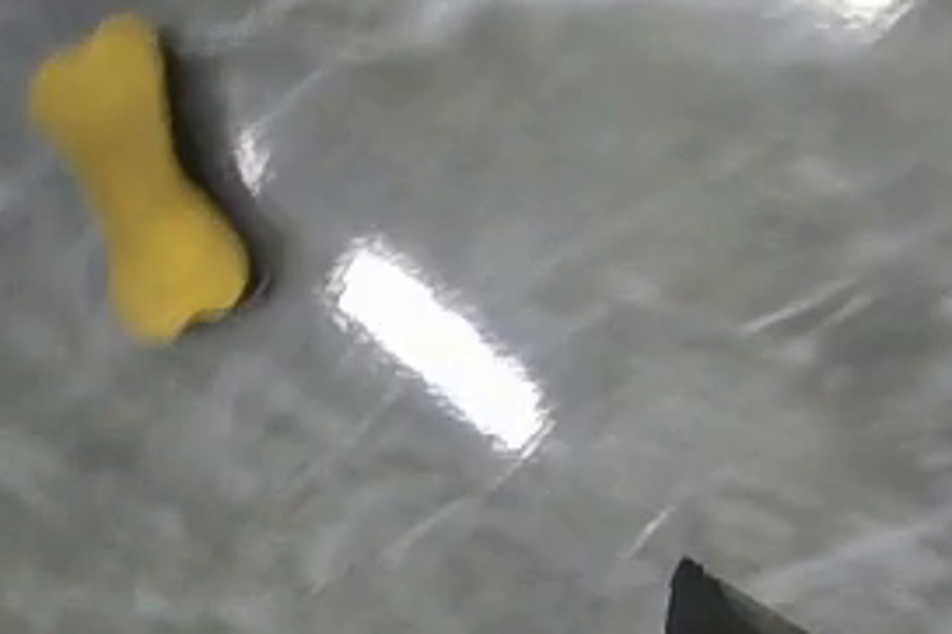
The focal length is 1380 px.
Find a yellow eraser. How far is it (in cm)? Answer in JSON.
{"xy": [96, 99], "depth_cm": 33.2}
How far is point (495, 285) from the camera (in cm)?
32.2
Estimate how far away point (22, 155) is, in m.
0.364
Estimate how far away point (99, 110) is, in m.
0.332
